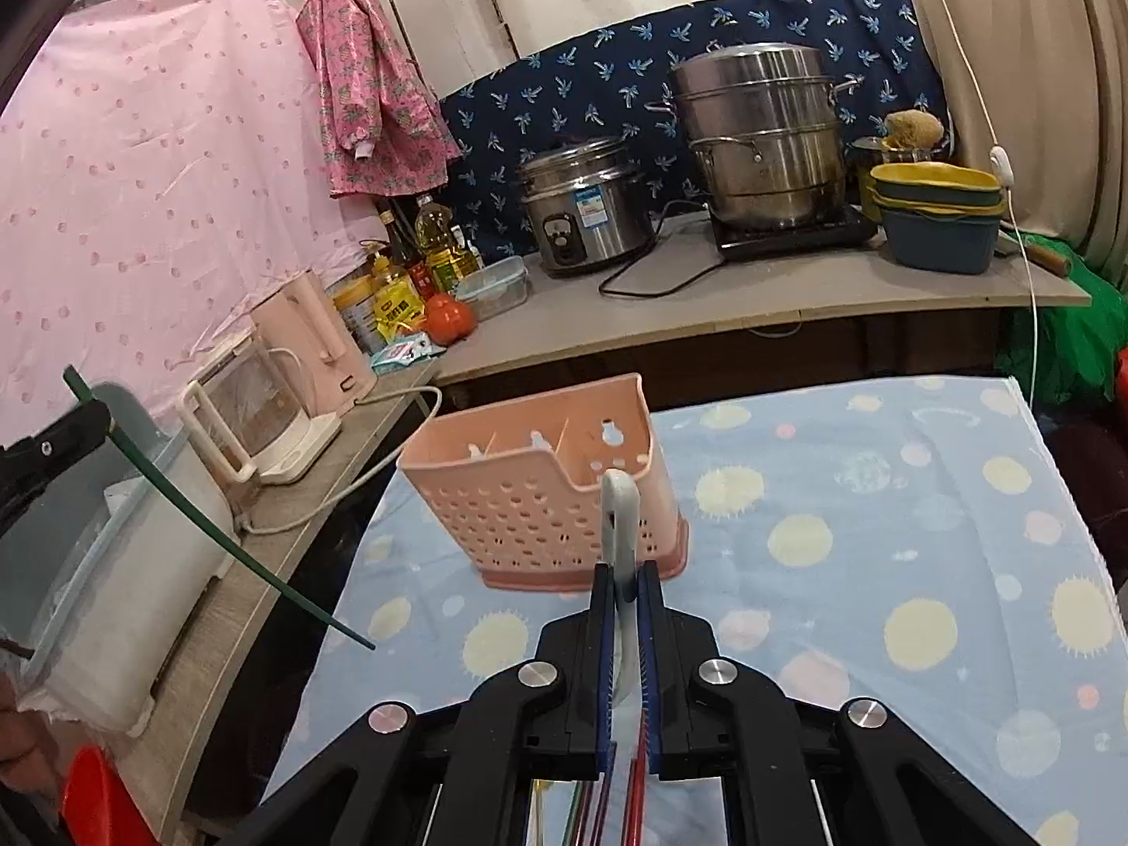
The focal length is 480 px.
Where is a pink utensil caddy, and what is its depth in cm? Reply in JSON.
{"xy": [506, 476], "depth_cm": 30.8}
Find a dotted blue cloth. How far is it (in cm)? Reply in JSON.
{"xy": [891, 540], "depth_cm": 32.0}
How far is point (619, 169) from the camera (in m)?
0.806
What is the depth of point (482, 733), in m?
0.061
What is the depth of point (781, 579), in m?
0.330
